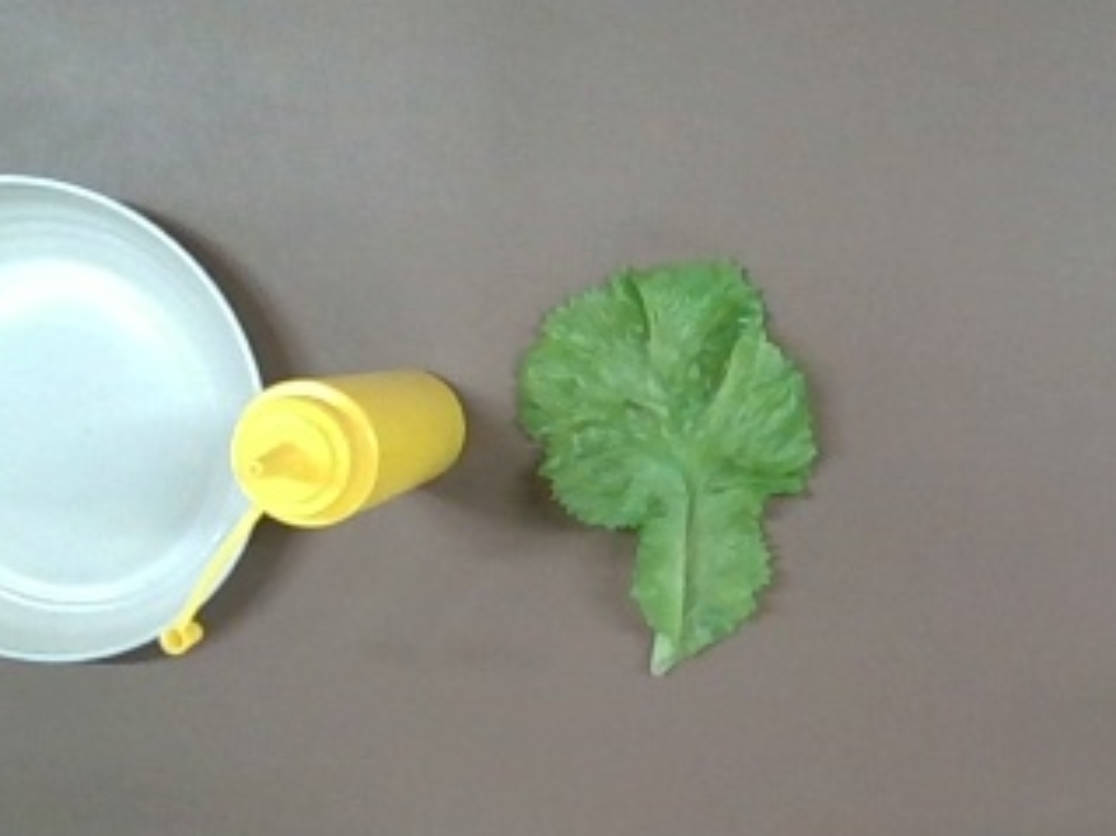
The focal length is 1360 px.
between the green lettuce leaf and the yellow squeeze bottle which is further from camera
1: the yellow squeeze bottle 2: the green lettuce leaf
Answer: 2: the green lettuce leaf
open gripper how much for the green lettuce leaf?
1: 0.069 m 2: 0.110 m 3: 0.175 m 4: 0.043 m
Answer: 2: 0.110 m
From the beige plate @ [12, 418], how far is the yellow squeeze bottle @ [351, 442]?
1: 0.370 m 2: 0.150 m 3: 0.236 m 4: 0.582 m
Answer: 3: 0.236 m
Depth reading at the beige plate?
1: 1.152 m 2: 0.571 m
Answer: 2: 0.571 m
